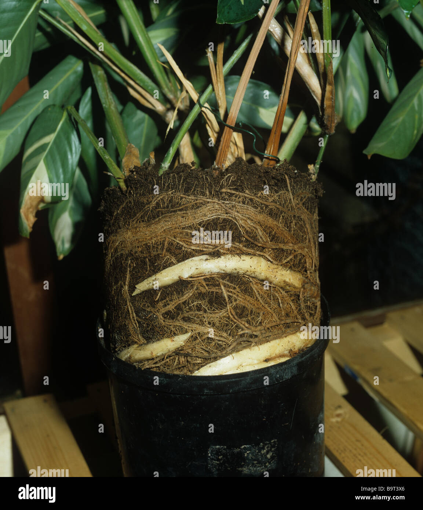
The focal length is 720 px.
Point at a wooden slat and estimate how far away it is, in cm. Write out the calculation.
Pixel: (357, 440)
Edges: (324, 408), (419, 476)
Apparent size = sqrt((419 - 324)^2 + (476 - 408)^2) = 117 px
True size ≈ 13.1 cm
Depth = focal length * true size / apparent size = 720 * 13.1 / 117 = 80.6 cm
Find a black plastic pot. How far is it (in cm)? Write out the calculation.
Pixel: (222, 419)
Edges: (116, 421), (322, 415)
Apparent size = sqrt((322 - 116)^2 + (421 - 415)^2) = 206 px
True size ≈ 18.6 cm
Depth = focal length * true size / apparent size = 720 * 18.6 / 206 = 65.0 cm
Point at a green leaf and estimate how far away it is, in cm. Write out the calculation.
Pixel: (47, 164)
Edges: (27, 236), (61, 109)
Apparent size = sqrt((61 - 27)^2 + (236 - 109)^2) = 131 px
True size ≈ 13.1 cm
Depth = focal length * true size / apparent size = 720 * 13.1 / 131 = 72.0 cm
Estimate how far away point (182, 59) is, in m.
0.76
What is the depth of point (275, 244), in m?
0.64
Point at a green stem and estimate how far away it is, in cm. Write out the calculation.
Pixel: (197, 108)
Edges: (159, 174), (251, 33)
Apparent size = sqrt((251 - 159)^2 + (174 - 33)^2) = 168 px
True size ≈ 15.1 cm
Depth = focal length * true size / apparent size = 720 * 15.1 / 168 = 64.7 cm
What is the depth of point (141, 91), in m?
0.71
